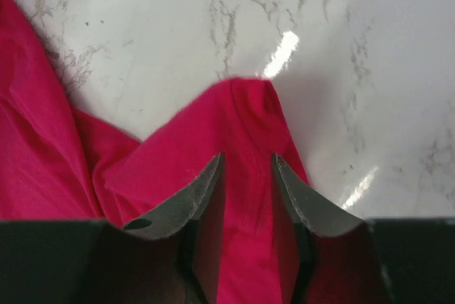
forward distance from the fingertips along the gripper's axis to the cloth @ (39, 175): 12.5 centimetres.
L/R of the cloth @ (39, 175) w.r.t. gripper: Left.
